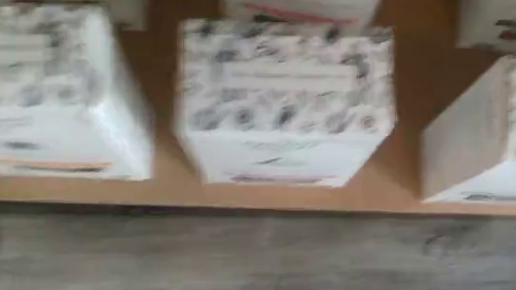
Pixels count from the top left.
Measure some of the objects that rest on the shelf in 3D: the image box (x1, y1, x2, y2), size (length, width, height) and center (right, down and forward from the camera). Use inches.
1. white patterned box: [177, 20, 395, 186], [4.8, 2.8, 7.3], [0.7, -0.5, 16.6] in

